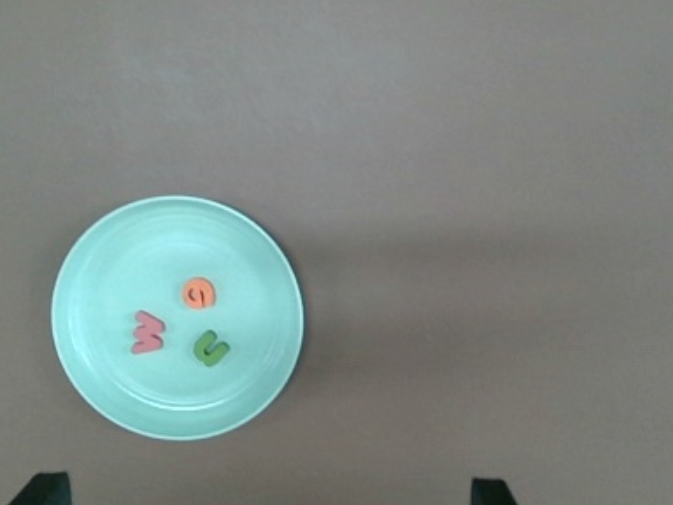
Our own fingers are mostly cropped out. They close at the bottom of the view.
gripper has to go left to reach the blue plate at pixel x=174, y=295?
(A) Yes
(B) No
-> (A) Yes
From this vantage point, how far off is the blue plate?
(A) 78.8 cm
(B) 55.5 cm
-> (B) 55.5 cm
